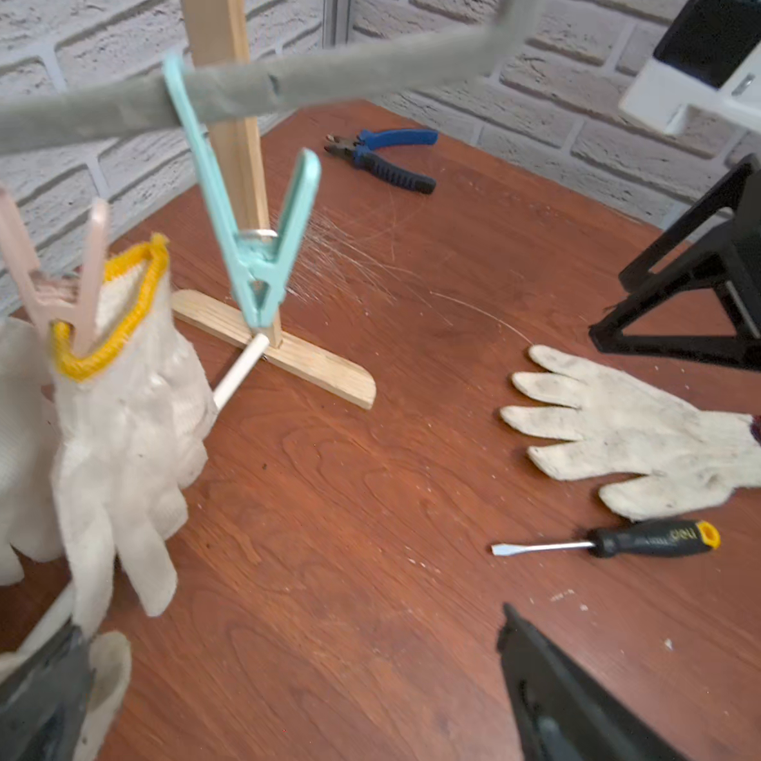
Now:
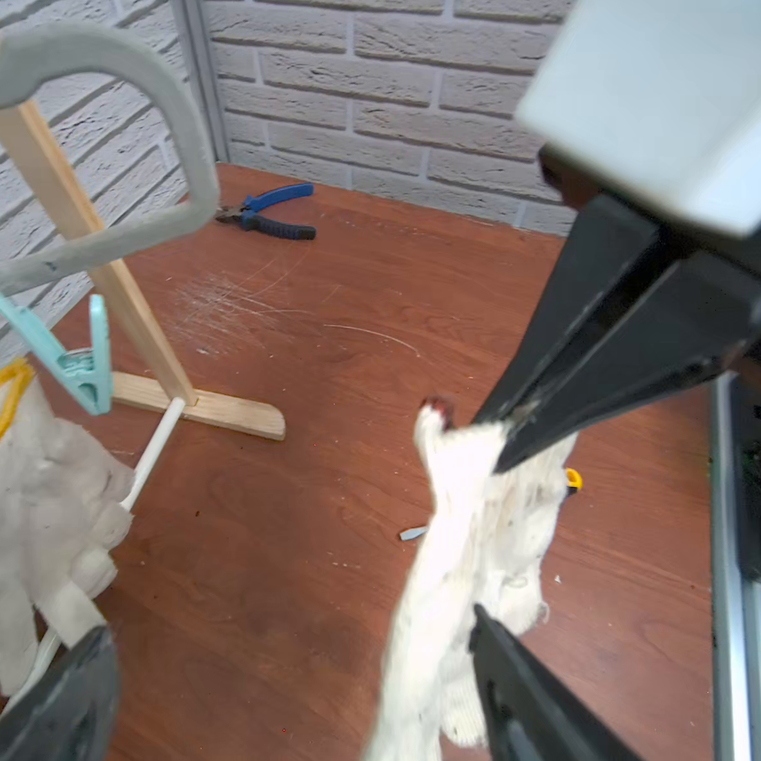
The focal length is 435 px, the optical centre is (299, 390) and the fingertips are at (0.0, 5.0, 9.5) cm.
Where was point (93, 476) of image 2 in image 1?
[193, 407]
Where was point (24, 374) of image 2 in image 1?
[160, 258]
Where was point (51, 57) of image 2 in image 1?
out of view
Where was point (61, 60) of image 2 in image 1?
out of view
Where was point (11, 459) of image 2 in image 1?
[131, 363]
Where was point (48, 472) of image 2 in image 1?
[158, 390]
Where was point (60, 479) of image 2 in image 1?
[166, 401]
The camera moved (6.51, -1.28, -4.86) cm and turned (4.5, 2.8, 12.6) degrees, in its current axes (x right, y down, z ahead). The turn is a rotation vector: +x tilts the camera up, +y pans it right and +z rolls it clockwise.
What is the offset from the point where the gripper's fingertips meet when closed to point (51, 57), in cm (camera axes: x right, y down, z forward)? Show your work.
Same point in image 1: out of view, so can't triangulate
Depth by eye ≈ 13.2 cm
Right of the camera ≈ -7.5 cm
Down from the camera ≈ -9.5 cm
Offset = (right, down, depth) − fingertips = (-7.5, -9.5, 13.2) − (0.0, 5.0, 9.5) = (-7.5, -14.5, 3.7) cm
Would closing now pinch that exact spot? no
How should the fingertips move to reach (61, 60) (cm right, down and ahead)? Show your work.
Same point in image 1: out of view, so can't triangulate
Depth by eye ≈ 13.3 cm
Right of the camera ≈ -7.3 cm
Down from the camera ≈ -9.5 cm
Offset = (right, down, depth) − fingertips = (-7.3, -9.5, 13.3) − (0.0, 5.0, 9.5) = (-7.3, -14.5, 3.8) cm
Would closing now pinch that exact spot? no
